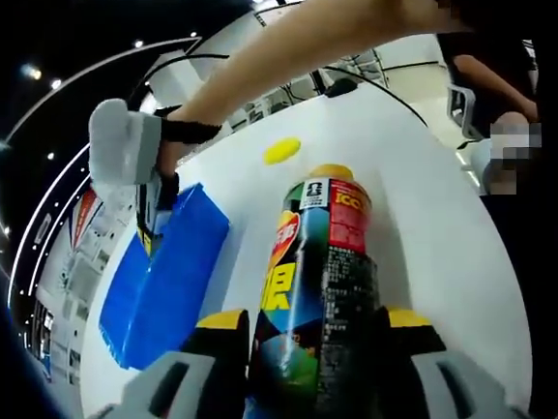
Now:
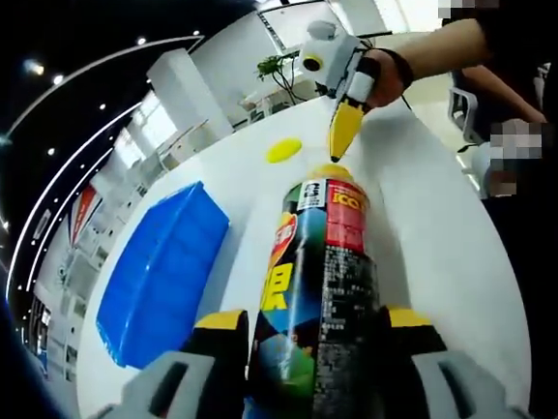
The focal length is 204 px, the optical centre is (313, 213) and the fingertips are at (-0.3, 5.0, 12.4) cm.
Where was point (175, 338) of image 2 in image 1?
[178, 339]
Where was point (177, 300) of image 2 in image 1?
[179, 301]
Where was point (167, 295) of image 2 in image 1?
[169, 297]
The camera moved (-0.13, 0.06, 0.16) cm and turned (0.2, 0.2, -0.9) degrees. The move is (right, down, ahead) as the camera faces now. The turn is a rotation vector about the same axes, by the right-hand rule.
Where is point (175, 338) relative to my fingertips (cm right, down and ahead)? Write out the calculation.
Match in image 1: (178, 339)
Lens distortion: too large to triangulate
Depth by eye ≈ 13.9 cm
Right of the camera ≈ -13.7 cm
Down from the camera ≈ 12.4 cm
From the fingertips = (right, down, depth) − fingertips = (-13.7, 12.4, 13.9) − (-0.3, 5.0, 12.4) = (-13.4, 7.4, 1.5) cm
Would closing now pinch that exact spot? no
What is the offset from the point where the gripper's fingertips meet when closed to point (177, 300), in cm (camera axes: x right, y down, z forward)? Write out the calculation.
Match in image 1: (179, 301)
Lens distortion: too large to triangulate
Depth by eye ≈ 15.9 cm
Right of the camera ≈ -13.8 cm
Down from the camera ≈ 8.8 cm
From the fingertips = (right, down, depth) − fingertips = (-13.8, 8.8, 15.9) − (-0.3, 5.0, 12.4) = (-13.5, 3.8, 3.5) cm
Would closing now pinch that exact spot? no
